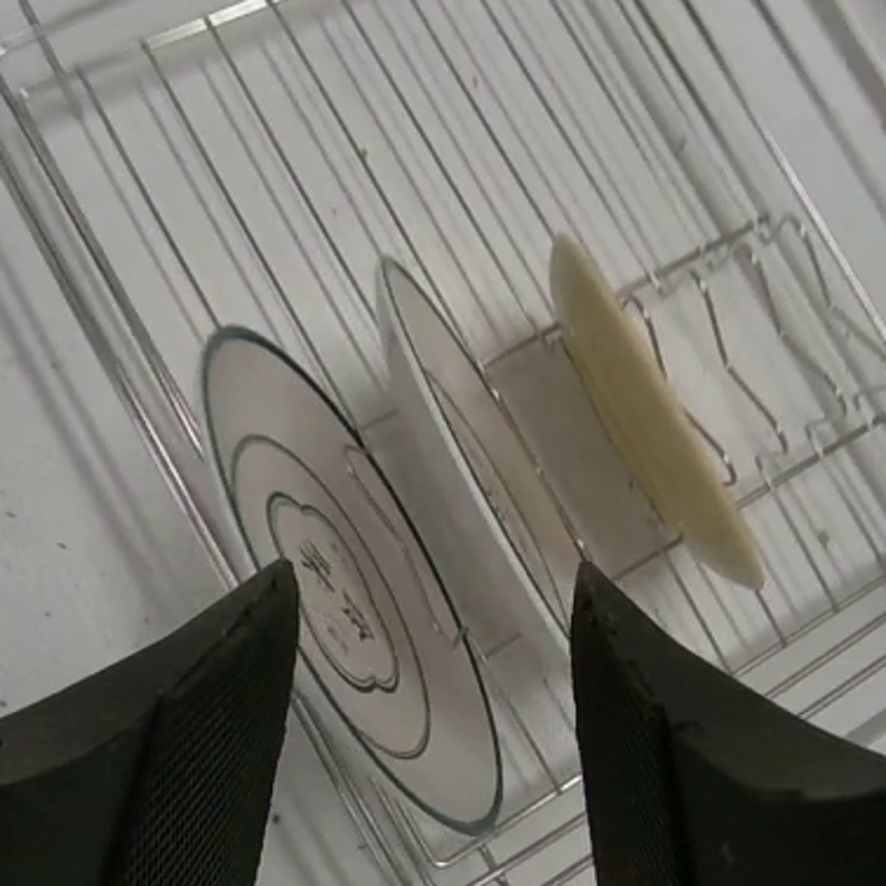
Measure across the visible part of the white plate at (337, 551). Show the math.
Real span ≈ 17.0 cm
Edge pixels: (214, 339), (485, 823)
Span in pixels = √((485 - 214)² + (823 - 339)²) = 555 px
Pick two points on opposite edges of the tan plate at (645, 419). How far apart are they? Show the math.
Real span ≈ 13.4 cm
Edge pixels: (550, 256), (741, 583)
Span in pixels = √((741 - 550)² + (583 - 256)²) = 379 px
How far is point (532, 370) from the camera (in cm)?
42.6
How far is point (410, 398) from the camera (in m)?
0.255
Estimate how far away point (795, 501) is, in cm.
43.8
